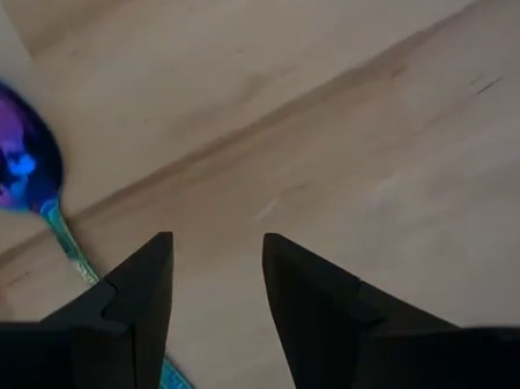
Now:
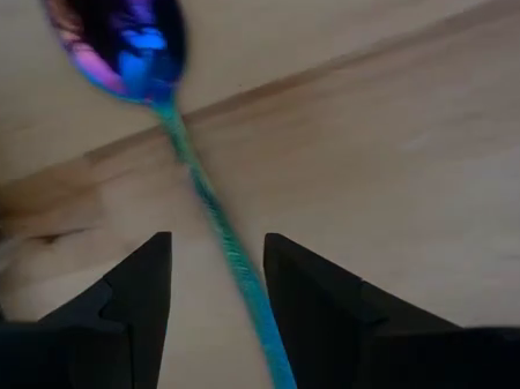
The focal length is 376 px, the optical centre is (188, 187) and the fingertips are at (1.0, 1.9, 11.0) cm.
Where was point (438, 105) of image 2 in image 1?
[274, 182]
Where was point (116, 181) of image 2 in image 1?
[16, 283]
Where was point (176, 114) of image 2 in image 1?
[60, 218]
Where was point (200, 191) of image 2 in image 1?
[90, 280]
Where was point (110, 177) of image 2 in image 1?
[11, 280]
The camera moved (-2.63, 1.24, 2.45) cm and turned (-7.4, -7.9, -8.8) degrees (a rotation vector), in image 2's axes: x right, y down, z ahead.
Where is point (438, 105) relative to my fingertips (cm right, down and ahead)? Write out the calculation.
Match in image 1: (274, 182)
Lens distortion: small
With the camera's turn undone = (274, 182) rotated by (7.4, 7.9, 8.8) degrees = (335, 150)
Disparity in x = 335 − 438 = -103 px
Pixels from centre = 335 − 188 = 147 px
Depth = (focal length × move right − pixels from centre × move ahead) / disparity = (376 × (-2.63) − 147 × 2.45) / (-103) = (-988.88 − 360.15) / (-103) = -1349.03 / (-103) = 13.1 cm
Right of the camera = (x − centre x) × depth / focal length = (438 − 188) × 13.1 / 376 = 8.7 cm
Down from the camera = (y − centre y) × depth / focal length = (105 − 187) × 13.1 / 376 = -2.9 cm
From the fingertips = (right, down, depth) − fingertips = (8.7, -2.9, 13.1) − (1.0, 1.9, 11.0) = (7.7, -4.8, 2.1) cm
Between the fingers? no
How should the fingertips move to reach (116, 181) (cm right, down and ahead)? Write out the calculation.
Match in image 1: (16, 283)
Lens distortion: small
With the camera's turn undone = (16, 283) rotated by (7.4, 7.9, 8.8) degrees = (70, 208)
Disparity in x = 70 − 116 = -46 px
Pixels from centre = 70 − 188 = -118 px
Depth = (focal length × move right − pixels from centre × move ahead) / disparity = (376 × (-2.63) − (-118) × 2.45) / (-46) = (-988.88 − (-289.1)) / (-46) = -699.78 / (-46) = 15.2 cm
Right of the camera = (x − centre x) × depth / focal length = (116 − 188) × 15.2 / 376 = -2.9 cm
Down from the camera = (y − centre y) × depth / focal length = (181 − 187) × 15.2 / 376 = -0.2 cm
From the fingertips = (right, down, depth) − fingertips = (-2.9, -0.2, 15.2) − (1.0, 1.9, 11.0) = (-3.9, -2.1, 4.2) cm
Between the fingers? no
